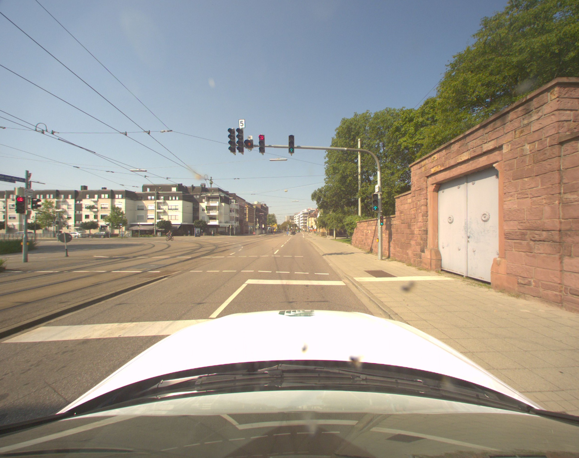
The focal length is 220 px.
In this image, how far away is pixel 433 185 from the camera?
7.27 metres

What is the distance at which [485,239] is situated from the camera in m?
5.49

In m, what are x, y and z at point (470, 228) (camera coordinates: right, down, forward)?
(4.87, 0.02, 5.98)

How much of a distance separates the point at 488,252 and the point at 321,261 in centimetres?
644

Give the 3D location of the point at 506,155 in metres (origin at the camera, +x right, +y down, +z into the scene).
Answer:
(4.55, -1.51, 4.64)

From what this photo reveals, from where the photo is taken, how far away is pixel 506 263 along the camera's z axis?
460 centimetres

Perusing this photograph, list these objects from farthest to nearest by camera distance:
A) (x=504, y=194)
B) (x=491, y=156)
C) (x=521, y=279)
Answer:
(x=491, y=156) > (x=504, y=194) > (x=521, y=279)

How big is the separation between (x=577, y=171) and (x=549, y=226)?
947mm

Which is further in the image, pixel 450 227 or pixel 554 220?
pixel 450 227

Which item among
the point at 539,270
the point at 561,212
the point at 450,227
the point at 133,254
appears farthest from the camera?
the point at 133,254

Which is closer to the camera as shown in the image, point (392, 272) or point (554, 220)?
point (554, 220)

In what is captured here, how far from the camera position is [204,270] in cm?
842

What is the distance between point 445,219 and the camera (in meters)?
7.00

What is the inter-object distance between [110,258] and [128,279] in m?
7.58

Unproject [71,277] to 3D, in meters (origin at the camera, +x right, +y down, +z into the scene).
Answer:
(-7.73, 1.70, 7.54)

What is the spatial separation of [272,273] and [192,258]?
278 inches

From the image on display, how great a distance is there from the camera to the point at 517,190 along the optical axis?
14.4ft

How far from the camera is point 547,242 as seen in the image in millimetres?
3854

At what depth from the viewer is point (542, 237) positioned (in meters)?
3.91

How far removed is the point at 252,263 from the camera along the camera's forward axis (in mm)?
9739

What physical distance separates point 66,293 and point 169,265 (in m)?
4.43

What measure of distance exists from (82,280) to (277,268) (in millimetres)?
6458
